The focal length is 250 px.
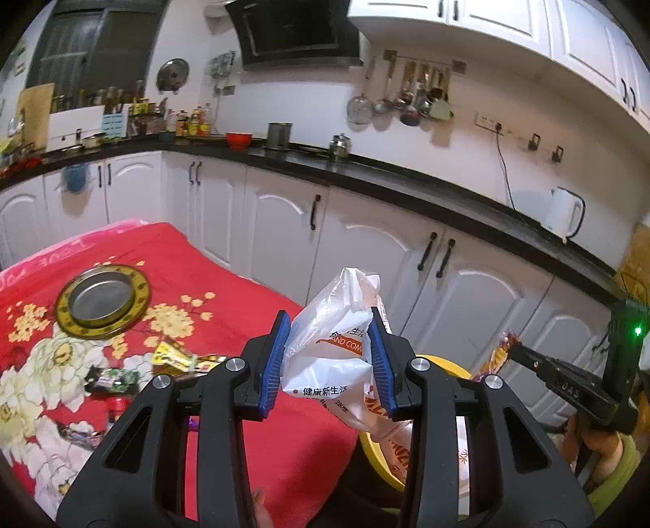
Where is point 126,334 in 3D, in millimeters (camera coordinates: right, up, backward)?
(-283, -108, -260)

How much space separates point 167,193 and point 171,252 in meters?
1.185

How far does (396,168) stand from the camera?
1.185m

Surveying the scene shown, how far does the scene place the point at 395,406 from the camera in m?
0.062

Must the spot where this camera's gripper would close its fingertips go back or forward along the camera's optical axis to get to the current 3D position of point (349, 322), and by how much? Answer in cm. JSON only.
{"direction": "back", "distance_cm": 1.9}

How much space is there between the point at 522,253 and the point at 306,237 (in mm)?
726

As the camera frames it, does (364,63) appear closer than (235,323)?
No

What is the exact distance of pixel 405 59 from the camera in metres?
0.938

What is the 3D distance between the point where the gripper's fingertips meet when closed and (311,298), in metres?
0.875

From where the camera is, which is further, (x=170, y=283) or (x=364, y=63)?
(x=364, y=63)

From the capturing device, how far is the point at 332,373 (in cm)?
10.3

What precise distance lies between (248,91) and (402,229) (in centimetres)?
154.7

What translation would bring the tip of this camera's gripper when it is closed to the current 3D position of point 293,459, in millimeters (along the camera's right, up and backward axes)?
(-32, -171, -62)

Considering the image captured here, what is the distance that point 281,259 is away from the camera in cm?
101.0

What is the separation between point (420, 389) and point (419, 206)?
670 mm

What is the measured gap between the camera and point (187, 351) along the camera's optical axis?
0.254 metres

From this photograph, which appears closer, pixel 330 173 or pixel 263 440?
pixel 263 440

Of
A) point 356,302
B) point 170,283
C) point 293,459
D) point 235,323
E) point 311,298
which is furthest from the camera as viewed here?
point 311,298

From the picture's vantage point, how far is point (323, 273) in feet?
3.032

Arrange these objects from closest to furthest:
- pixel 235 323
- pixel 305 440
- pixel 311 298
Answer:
pixel 305 440 → pixel 235 323 → pixel 311 298

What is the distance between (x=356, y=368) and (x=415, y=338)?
808mm

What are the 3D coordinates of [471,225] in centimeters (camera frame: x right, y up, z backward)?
(40.3, 9.1, -60.0)

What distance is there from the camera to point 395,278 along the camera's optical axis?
78.6 centimetres

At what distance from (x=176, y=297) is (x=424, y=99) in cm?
124.3

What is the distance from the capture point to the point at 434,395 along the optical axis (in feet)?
0.195

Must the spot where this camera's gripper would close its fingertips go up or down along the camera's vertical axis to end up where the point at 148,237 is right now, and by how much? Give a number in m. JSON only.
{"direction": "up", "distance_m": 0.082}

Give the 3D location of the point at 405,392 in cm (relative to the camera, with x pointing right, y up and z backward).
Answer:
(2.5, -4.1, -6.7)
